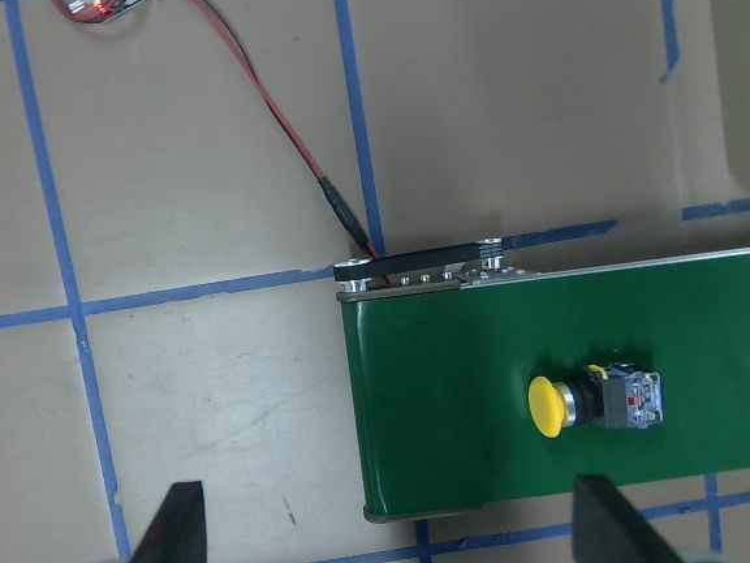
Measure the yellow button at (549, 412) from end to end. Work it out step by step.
Actual size ≈ 4.0 cm
Edge pixels: (540, 375), (555, 436)
Apparent size = √((555 - 540)² + (436 - 375)²) = 63 px
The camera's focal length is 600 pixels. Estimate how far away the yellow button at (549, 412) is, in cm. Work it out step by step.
Distance from the camera = focal length × actual size / apparent size = 600 × 4.0 / 63 = 38.1 cm
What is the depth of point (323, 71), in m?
0.46
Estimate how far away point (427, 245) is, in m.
0.47
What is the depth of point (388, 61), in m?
0.46
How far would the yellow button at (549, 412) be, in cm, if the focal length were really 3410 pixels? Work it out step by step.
Distance from the camera = focal length × actual size / apparent size = 3410 × 4.0 / 63 = 216.5 cm
